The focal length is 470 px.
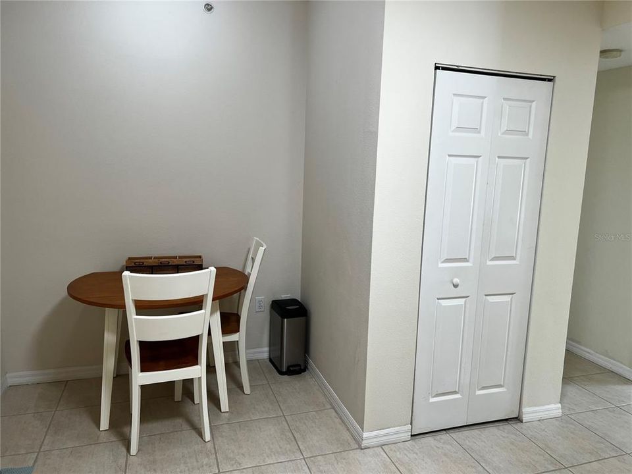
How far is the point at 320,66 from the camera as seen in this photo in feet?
10.0

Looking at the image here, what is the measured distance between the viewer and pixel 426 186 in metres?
2.37

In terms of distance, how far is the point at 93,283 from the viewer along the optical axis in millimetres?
2773

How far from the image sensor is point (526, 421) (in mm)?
2760

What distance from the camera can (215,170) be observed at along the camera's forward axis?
10.7ft

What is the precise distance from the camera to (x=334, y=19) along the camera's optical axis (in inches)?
110

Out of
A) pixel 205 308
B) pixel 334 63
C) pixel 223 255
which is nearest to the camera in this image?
pixel 205 308

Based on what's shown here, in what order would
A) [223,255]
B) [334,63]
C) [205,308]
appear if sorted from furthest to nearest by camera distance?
[223,255] → [334,63] → [205,308]

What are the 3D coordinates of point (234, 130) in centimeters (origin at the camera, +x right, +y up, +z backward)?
(-56, 73, -325)

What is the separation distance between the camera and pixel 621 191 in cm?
342

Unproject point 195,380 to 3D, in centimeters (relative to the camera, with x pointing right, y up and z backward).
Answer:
(-70, -84, -276)

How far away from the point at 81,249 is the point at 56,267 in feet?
0.64

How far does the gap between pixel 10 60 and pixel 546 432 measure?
3.78m

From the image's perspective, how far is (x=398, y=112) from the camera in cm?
226

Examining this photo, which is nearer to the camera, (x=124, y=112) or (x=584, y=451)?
(x=584, y=451)

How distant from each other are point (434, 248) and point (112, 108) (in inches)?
85.3

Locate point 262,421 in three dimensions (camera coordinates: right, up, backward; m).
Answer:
(-0.31, -1.06, -2.70)

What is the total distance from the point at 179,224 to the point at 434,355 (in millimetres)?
1863

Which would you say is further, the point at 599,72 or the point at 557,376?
the point at 599,72

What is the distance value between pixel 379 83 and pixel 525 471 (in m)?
2.01

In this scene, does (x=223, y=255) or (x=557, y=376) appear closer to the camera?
(x=557, y=376)

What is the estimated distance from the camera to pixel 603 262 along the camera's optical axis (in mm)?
3566

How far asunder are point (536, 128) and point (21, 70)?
2.98 metres
